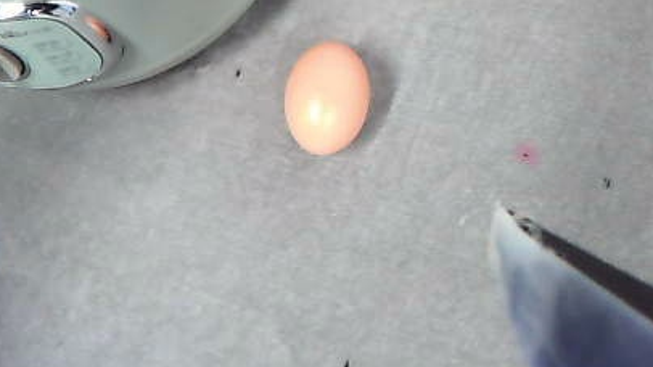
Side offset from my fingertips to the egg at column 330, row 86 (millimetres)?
right 34 mm
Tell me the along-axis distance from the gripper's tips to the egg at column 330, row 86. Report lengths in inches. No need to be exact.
approximately 9 in
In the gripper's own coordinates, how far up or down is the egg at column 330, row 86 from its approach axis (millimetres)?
down 56 mm
